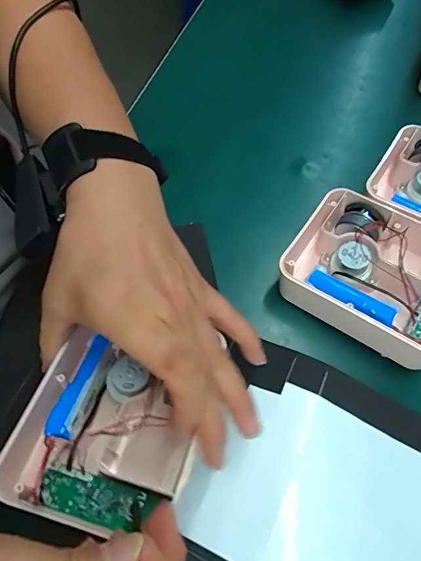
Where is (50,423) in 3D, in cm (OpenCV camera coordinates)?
(-9.4, 8.4, 26.0)

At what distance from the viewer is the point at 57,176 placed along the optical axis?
256mm

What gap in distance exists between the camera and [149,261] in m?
0.24

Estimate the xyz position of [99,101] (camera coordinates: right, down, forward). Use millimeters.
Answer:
(-76, -123, 288)

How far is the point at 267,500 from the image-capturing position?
267 mm

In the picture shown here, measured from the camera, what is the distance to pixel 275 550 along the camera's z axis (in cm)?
25.1

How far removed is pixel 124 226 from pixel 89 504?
0.16 meters

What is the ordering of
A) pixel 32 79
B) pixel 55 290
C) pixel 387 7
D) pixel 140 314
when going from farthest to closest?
pixel 387 7
pixel 32 79
pixel 55 290
pixel 140 314

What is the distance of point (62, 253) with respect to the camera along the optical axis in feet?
0.79

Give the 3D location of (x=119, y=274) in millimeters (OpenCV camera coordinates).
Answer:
(-48, -4, 229)

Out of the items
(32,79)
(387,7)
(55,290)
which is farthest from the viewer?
(387,7)

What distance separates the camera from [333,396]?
29.2 cm

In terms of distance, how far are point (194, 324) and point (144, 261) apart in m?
0.05

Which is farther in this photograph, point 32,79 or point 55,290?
point 32,79

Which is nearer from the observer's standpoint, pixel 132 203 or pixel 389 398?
pixel 132 203

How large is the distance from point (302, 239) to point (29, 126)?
8.74 inches

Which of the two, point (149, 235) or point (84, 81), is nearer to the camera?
point (149, 235)

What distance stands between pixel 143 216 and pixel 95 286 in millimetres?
51

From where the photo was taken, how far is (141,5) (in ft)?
5.36

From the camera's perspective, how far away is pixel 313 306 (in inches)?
12.15

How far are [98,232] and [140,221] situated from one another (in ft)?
0.08

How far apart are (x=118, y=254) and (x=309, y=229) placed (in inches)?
6.99

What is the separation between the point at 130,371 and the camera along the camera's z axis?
27.1 centimetres
